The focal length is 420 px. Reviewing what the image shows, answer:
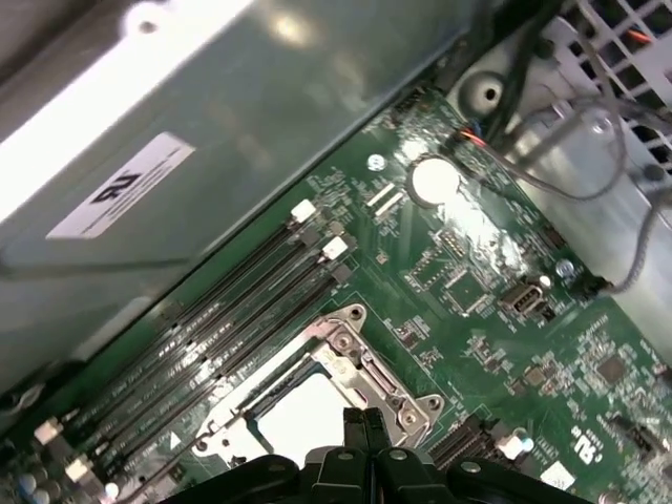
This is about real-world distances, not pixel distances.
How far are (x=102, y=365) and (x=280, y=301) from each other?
8.8 centimetres

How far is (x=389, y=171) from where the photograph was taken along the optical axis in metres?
0.19

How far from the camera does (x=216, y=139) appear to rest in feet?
0.32

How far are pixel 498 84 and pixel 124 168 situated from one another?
0.19 meters

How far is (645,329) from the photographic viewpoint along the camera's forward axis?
0.21 m

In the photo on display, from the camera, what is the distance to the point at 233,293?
0.19 meters

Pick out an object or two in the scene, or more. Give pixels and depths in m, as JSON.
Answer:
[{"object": "cpu", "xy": [298, 415], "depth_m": 0.183}]

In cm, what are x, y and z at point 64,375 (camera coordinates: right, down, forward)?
(-12.5, 5.4, 19.0)

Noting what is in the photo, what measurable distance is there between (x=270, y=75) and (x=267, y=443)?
0.511 feet

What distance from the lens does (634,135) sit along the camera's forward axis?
0.652 ft

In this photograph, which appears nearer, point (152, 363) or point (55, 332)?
point (55, 332)

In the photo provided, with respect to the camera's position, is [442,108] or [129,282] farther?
[442,108]

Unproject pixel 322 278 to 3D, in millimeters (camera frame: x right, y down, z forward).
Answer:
(-5, 9, 188)

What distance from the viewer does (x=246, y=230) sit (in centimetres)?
19.0

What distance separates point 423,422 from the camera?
18.8cm

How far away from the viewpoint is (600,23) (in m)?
0.17

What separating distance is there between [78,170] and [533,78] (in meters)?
0.21
